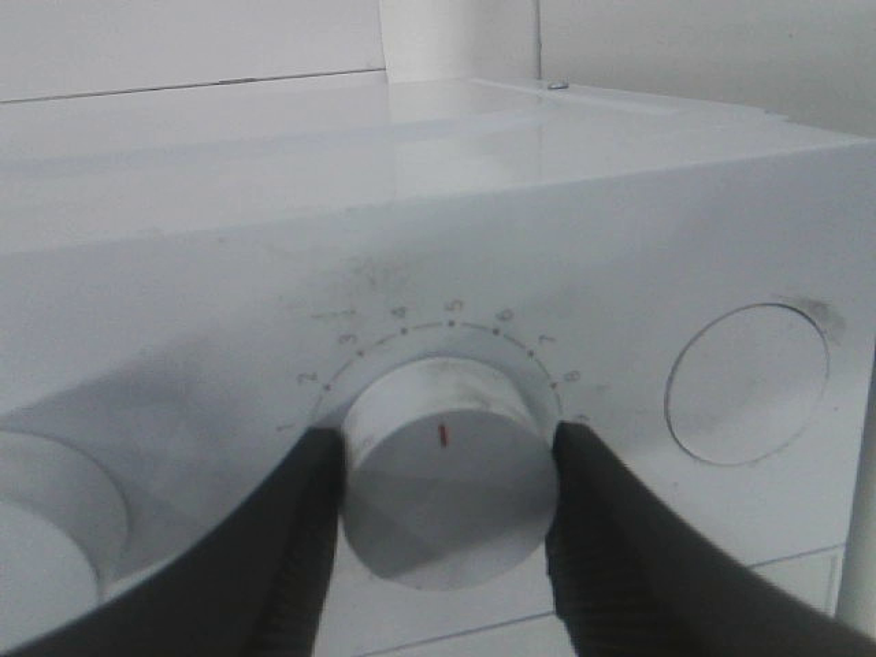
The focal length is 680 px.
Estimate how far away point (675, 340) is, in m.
0.130
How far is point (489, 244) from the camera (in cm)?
11.7
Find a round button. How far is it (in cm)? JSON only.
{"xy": [746, 385], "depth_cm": 13.6}
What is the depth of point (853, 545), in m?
0.175
